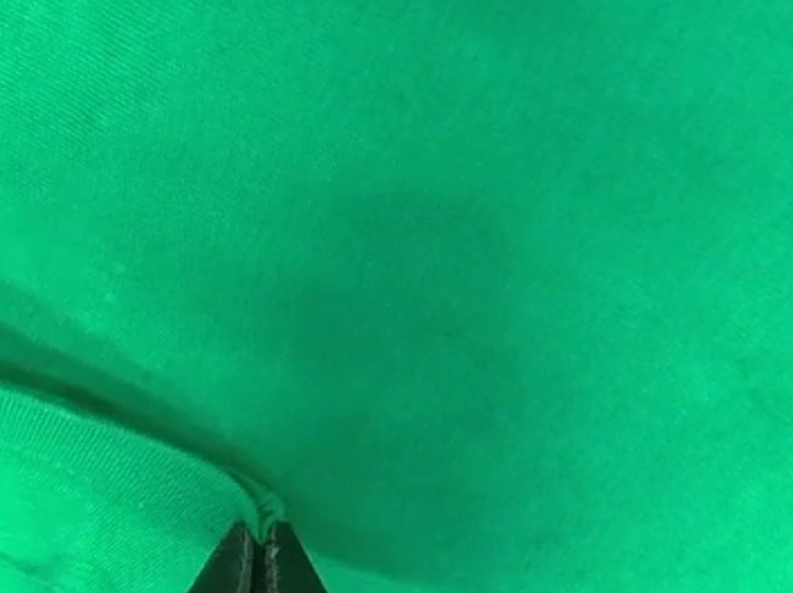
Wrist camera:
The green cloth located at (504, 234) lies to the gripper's right.
